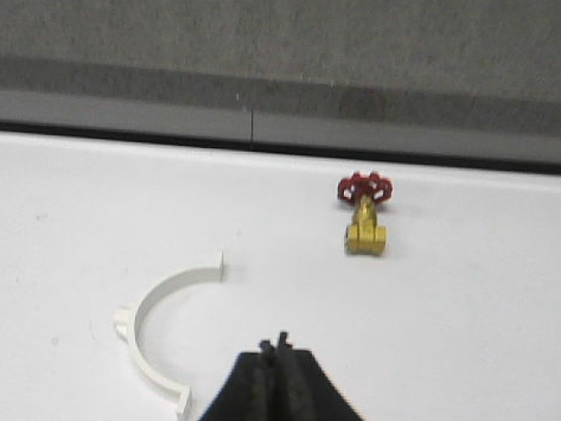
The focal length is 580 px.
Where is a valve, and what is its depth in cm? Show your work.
Position in the image: (363, 192)
Edges: (365, 177), (365, 253)
Apparent size = 253 - 177 = 76 px
Actual size ≈ 7.1 cm
Depth = focal length * actual size / apparent size = 580 * 7.1 / 76 = 54.2 cm
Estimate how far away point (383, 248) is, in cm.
51.9
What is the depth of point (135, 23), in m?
0.518
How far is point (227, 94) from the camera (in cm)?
56.7
